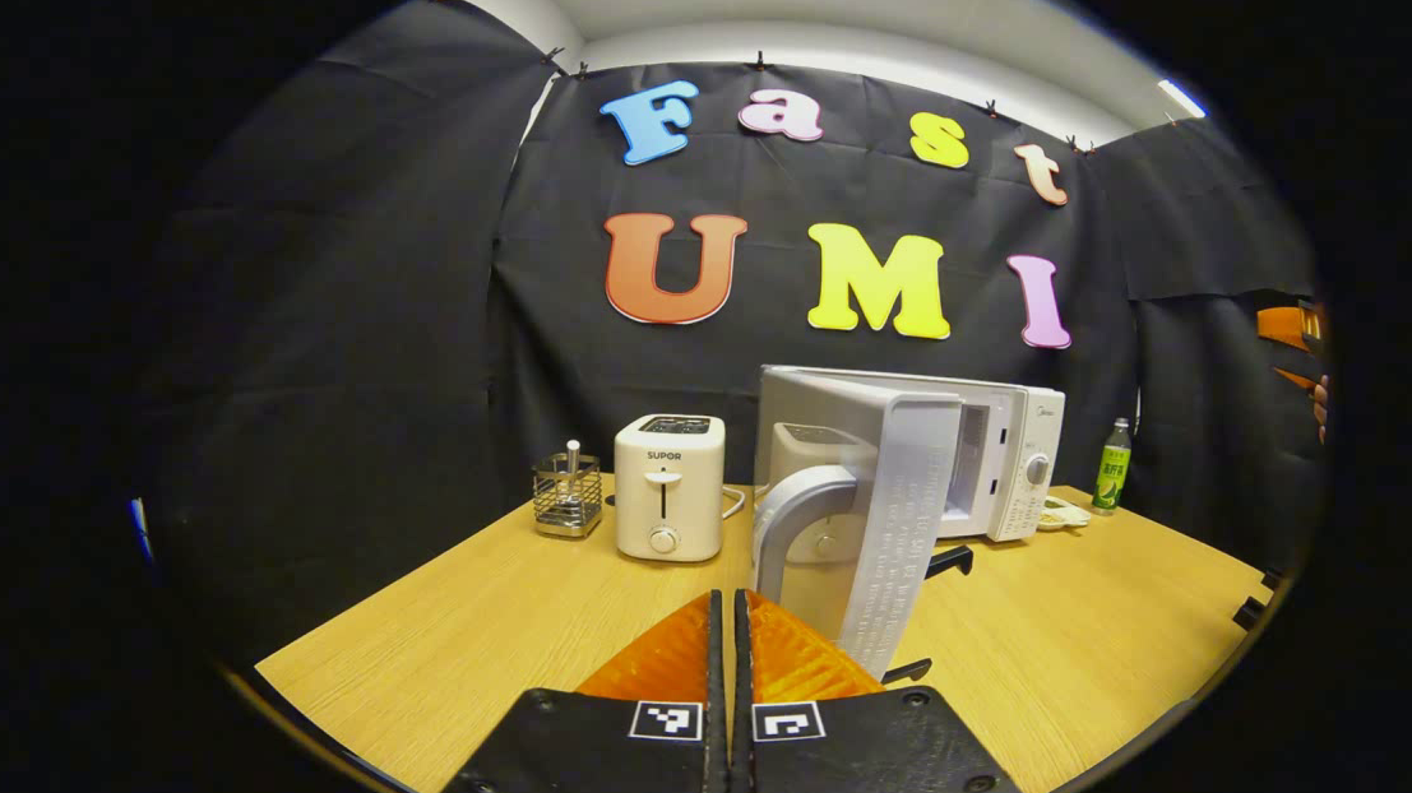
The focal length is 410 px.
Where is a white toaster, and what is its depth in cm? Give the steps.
Location: (672, 444)
Opposite edges: (615, 486), (721, 489)
Apparent size = √((721 - 615)² + (489 - 486)²) = 106 px
Physical size ≈ 11.3 cm
Depth = focal length · physical size / apparent size = 410 · 11.3 / 106 = 43.7 cm
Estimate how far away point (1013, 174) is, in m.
0.75
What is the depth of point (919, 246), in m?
0.81
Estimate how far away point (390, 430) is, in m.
0.54
